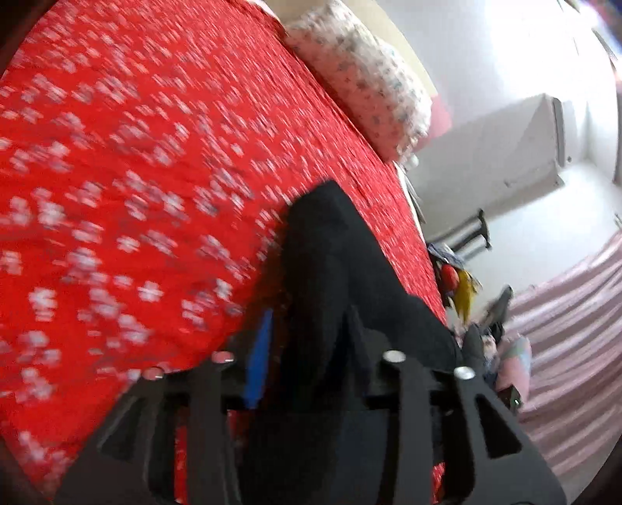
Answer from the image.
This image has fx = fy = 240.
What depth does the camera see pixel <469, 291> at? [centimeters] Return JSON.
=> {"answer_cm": 143.8}
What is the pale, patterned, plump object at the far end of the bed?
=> It's a pillow.
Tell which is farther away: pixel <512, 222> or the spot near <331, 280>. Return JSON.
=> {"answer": "pixel <512, 222>"}
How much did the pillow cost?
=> Can't tell from a photo.
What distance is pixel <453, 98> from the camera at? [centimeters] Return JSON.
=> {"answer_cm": 126.1}
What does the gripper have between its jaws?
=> A piece of black fabric.
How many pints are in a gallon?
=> There are 8 pints in a gallon.
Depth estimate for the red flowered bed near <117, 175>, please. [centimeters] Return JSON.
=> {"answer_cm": 9.5}
